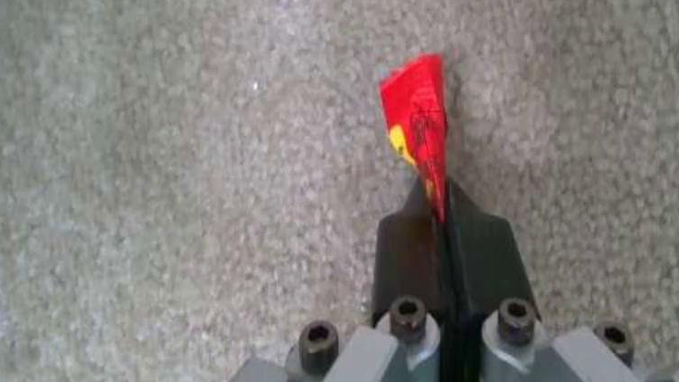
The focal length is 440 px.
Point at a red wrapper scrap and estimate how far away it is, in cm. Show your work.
Position in the image: (419, 125)
Edges: (389, 141), (446, 137)
Apparent size = sqrt((446 - 389)**2 + (141 - 137)**2) = 57 px
Actual size ~ 1.6 cm
Distance = focal length * actual size / apparent size = 440 * 1.6 / 57 = 12.4 cm
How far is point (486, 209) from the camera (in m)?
0.128
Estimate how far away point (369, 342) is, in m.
0.082
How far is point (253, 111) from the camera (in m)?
0.135
